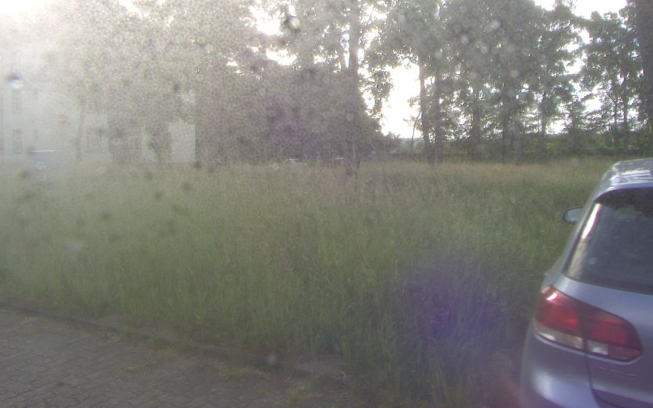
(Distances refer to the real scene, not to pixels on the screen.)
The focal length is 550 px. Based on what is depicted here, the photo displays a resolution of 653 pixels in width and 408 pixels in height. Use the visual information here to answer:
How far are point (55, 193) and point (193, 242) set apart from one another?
8.48 feet

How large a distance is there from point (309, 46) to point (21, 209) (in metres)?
14.4

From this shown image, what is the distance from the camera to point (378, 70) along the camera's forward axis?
22.4m

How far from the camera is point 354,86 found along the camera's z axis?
20674 millimetres

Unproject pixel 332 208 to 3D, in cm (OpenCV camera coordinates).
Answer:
(6, 3, 493)

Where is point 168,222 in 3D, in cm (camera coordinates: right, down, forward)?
(-147, 15, 528)

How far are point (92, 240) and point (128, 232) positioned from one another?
0.65m

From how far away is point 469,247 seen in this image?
4.52 m

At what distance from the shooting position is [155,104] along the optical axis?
27638 millimetres

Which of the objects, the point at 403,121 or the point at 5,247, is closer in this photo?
the point at 5,247

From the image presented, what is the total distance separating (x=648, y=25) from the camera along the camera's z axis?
10.5m

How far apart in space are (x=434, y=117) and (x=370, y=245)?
43300mm

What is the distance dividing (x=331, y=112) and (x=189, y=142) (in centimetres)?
4295

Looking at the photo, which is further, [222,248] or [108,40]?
[108,40]

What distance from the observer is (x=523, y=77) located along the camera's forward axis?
1827 inches

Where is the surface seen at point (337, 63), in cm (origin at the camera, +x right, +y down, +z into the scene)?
(44, -520, 2095)

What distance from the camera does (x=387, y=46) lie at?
19.2m

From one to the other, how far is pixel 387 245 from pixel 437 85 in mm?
44309

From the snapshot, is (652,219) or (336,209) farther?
(336,209)

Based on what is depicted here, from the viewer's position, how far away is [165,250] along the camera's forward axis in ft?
17.4

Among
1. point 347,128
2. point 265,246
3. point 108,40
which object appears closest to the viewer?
point 265,246

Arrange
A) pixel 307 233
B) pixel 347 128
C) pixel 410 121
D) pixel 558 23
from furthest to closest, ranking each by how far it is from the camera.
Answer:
1. pixel 410 121
2. pixel 347 128
3. pixel 558 23
4. pixel 307 233

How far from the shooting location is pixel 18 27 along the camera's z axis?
17034mm
